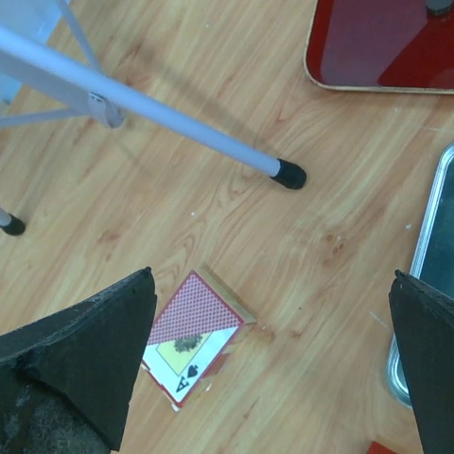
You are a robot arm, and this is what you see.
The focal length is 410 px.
[request] Which side of the image, left or right, is nearer to the red tray at (x=381, y=47)?
[reply] right
[request] Would the red tray at (x=381, y=47) survive a crop that discards the right half of the image?
[reply] no
